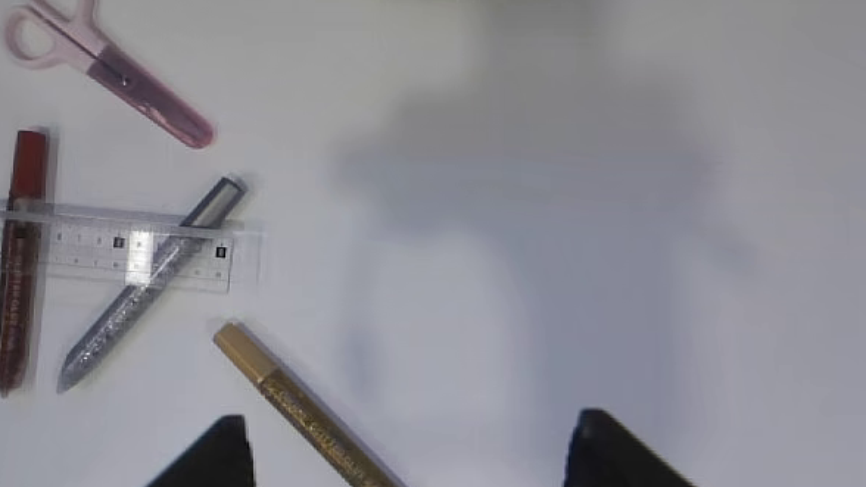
If the gripper's lateral error is its position minus the scissors at <80, 44>'s, with leftward positive in the camera view, is that error positive or negative?
Answer: negative
The ruler at <90, 243> would end up on which side, left or right, if the picture were turned through 360°?
Answer: left
Which way should the wrist camera pan, right or left, to push the ruler at <90, 243> out of the image soonest?
Answer: right
With y pointing up, when moving the mouse from the ruler at <90, 243> to the scissors at <80, 44>, is the vertical offset positive or negative?
Answer: positive
Would a small pan to the right move the scissors at <80, 44> closer to the edge of the picture?
Answer: yes
